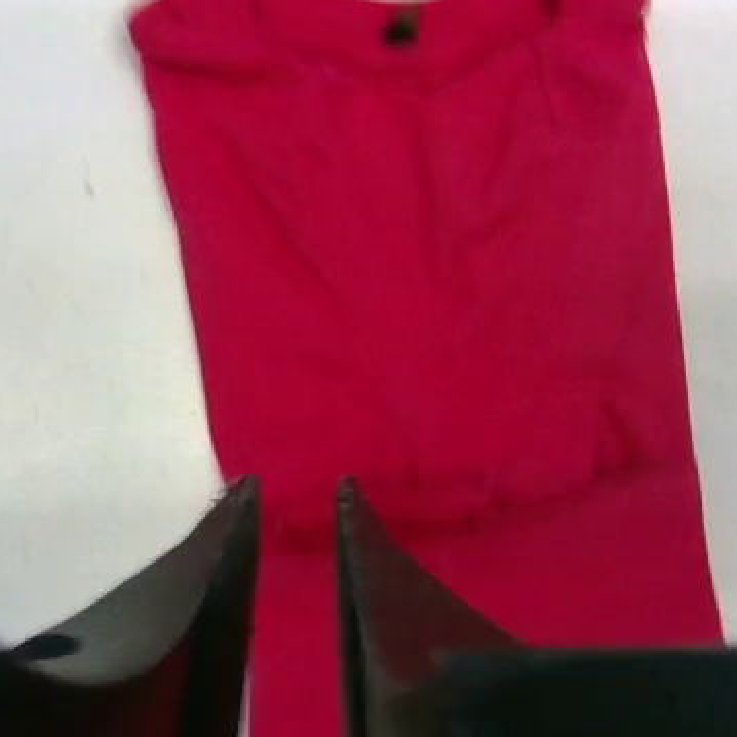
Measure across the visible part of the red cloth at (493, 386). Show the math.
True span ≈ 22.2 cm
Endpoints: (211, 433), (681, 355)
Span in the image = √((681 - 211)² + (433 - 355)²) = 476 px
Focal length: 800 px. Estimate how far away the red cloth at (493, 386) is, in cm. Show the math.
Depth = focal length · true span / span in the image = 800 · 22.2 / 476 = 37.3 cm
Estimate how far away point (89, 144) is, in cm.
33.4
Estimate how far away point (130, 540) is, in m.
0.326
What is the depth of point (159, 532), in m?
0.328
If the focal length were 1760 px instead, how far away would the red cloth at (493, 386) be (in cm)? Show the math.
Depth = focal length · true span / span in the image = 1760 · 22.2 / 476 = 82.1 cm
